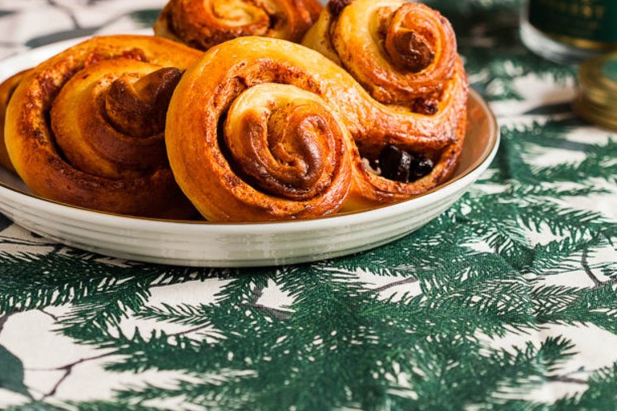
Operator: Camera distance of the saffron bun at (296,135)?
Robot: 666mm from the camera.
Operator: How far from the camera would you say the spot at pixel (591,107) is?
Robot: Roughly 826mm.
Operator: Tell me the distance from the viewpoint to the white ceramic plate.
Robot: 663mm, roughly.
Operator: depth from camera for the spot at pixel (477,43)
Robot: 910mm.
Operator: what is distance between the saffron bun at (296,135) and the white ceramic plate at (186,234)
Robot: Close to 47mm.
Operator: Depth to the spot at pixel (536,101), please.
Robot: It's roughly 851mm from the lens.
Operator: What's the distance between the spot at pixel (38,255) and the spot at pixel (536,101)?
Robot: 246mm
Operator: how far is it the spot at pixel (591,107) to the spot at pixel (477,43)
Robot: roughly 94mm
